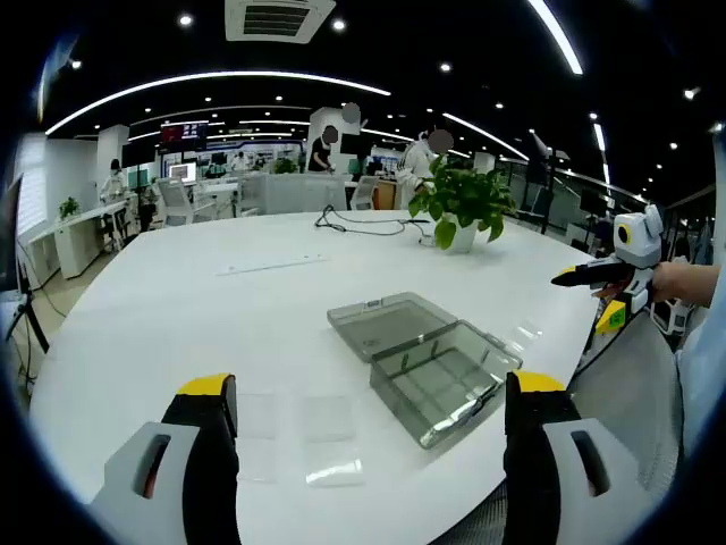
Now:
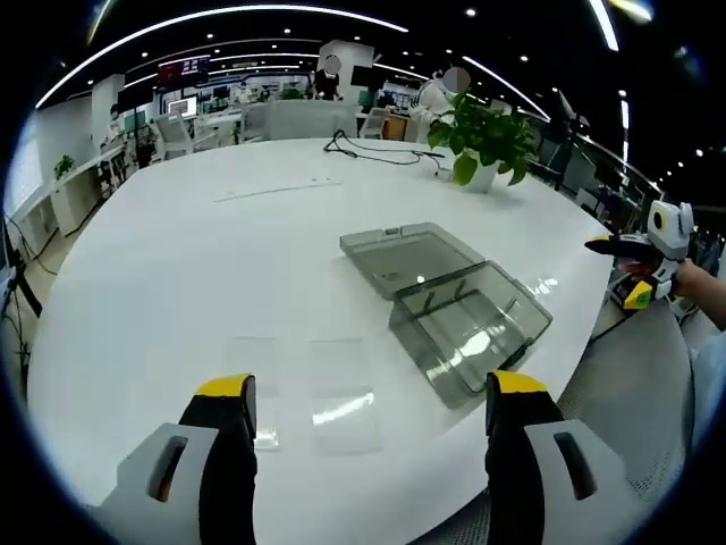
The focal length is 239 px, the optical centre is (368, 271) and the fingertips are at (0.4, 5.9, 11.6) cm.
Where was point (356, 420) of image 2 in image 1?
[341, 461]
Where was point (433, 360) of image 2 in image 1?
[408, 411]
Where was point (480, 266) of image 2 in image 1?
[452, 326]
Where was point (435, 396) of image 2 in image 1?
[411, 440]
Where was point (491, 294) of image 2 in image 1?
[467, 349]
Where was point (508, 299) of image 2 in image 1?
[482, 351]
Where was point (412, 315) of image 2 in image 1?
[387, 376]
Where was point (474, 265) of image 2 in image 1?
[447, 325]
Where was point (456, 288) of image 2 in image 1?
[431, 348]
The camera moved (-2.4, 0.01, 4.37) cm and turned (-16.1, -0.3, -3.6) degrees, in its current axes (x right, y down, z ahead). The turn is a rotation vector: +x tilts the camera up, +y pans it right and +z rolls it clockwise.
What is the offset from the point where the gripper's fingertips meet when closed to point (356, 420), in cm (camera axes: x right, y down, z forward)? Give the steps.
Match in image 1: (341, 461)
Lens distortion: too large to triangulate
Depth by eye ≈ 16.0 cm
Right of the camera ≈ -0.9 cm
Down from the camera ≈ 11.6 cm
From the fingertips = (right, down, depth) - fingertips = (-0.9, 11.6, 16.0) - (0.4, 5.9, 11.6) = (-1.3, 5.7, 4.4) cm
Would the fingertips close on that exact spot? no
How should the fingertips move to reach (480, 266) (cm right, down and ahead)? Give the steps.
Match in image 1: (452, 326)
Lens distortion: too large to triangulate
Depth by eye ≈ 27.2 cm
Right of the camera ≈ 13.7 cm
Down from the camera ≈ -0.6 cm
From the fingertips = (right, down, depth) - fingertips = (13.7, -0.6, 27.2) - (0.4, 5.9, 11.6) = (13.3, -6.5, 15.6) cm
Would the fingertips close on that exact spot? no
